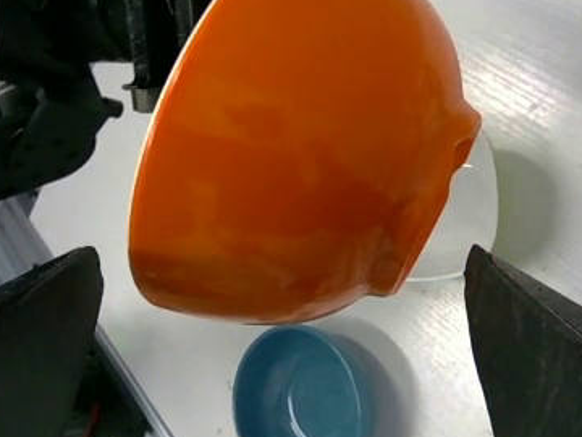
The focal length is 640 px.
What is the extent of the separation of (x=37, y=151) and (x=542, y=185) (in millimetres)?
293

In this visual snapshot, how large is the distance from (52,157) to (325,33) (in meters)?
0.239

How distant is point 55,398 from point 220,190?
0.052m

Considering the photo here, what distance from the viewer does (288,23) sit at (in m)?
0.127

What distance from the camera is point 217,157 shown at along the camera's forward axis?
0.126 meters

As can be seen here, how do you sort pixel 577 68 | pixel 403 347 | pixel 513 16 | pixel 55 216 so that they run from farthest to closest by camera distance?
pixel 55 216 > pixel 403 347 > pixel 513 16 > pixel 577 68

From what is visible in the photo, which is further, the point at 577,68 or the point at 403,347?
the point at 403,347

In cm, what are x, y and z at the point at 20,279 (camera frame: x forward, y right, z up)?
(12.3, -5.2, -1.2)

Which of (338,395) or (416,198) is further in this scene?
(338,395)

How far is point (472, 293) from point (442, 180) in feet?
0.091

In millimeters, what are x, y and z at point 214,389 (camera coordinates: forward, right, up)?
(561, -66, -147)

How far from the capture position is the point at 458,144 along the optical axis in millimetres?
152

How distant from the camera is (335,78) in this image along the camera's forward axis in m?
0.130

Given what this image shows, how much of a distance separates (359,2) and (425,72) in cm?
2.2

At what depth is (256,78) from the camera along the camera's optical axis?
126mm

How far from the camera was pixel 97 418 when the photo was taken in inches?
25.25

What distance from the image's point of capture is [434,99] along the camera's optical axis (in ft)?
0.469

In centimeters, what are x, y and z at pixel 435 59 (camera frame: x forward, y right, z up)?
(14.5, 3.4, 3.7)

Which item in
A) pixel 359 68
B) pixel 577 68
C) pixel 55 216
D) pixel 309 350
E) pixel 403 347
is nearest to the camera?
pixel 359 68

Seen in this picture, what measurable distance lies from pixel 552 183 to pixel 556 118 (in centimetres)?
4.1

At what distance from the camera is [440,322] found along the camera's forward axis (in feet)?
1.405

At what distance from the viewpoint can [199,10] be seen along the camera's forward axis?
0.228 metres

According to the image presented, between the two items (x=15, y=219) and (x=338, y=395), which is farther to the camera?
(x=15, y=219)
